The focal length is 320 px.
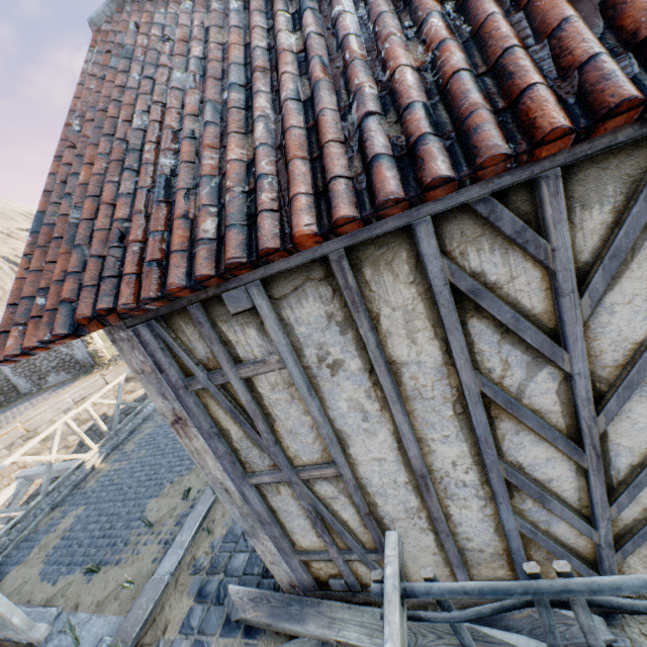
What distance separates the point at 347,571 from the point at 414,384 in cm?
189

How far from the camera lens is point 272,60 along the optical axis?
6.58ft

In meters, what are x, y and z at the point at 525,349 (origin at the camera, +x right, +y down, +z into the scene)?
(0.97, 0.12, 1.55)

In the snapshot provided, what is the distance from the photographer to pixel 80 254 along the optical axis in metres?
2.17

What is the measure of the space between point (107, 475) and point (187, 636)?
14.8ft

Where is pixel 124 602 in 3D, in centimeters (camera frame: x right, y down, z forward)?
(-225, 316, 367)

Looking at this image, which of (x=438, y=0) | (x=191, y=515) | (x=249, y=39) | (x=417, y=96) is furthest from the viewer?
(x=191, y=515)

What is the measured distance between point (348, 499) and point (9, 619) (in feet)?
13.6

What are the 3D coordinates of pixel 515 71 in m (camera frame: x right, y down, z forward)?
(0.69, -0.91, 1.17)

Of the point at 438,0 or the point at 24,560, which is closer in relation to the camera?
the point at 438,0

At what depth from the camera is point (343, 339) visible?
5.74 ft

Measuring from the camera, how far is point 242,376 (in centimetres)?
199

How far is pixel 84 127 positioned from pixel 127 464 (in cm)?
611

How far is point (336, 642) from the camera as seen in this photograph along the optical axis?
8.21 feet

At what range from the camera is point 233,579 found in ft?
11.1

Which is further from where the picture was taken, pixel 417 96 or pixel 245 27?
pixel 245 27

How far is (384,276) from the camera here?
1.55m

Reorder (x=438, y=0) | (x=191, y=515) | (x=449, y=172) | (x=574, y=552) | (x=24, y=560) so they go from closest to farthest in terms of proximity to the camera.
(x=449, y=172), (x=438, y=0), (x=574, y=552), (x=191, y=515), (x=24, y=560)

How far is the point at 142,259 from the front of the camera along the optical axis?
1901 millimetres

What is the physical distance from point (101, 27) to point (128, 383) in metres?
14.8

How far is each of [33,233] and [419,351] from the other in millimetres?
3156

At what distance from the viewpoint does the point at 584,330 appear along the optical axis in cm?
145

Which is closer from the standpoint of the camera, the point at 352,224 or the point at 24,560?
the point at 352,224
